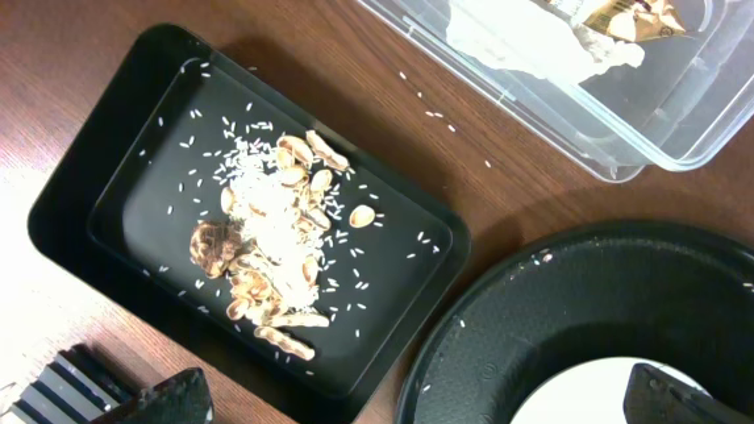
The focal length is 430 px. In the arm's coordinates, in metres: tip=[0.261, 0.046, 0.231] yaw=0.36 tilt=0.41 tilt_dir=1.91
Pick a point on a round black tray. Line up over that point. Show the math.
Round black tray: pixel (650, 290)
Where the gripper would land: (418, 268)
Gap right in the image ~ 0.183 m
Gap up in the image ~ -0.016 m
Image right, in the arm's axes = (cos(yaw), sin(yaw)) = (cos(0.36), sin(0.36)) = (0.936, 0.352)
Image up, in the arm's axes = (-sin(yaw), cos(yaw)) = (-0.352, 0.936)
Move = gap right * image right + gap up * image up = 0.183 * (0.936, 0.352) + (-0.016) * (-0.352, 0.936) = (0.177, 0.049) m
Target = tip + move = (0.261, 0.046) + (0.177, 0.049) = (0.438, 0.095) m
Distance to move = sqrt(0.177**2 + 0.049**2) = 0.184 m
Lined up to begin with (within 0.02 m)? 0.184 >= 0.02, so no
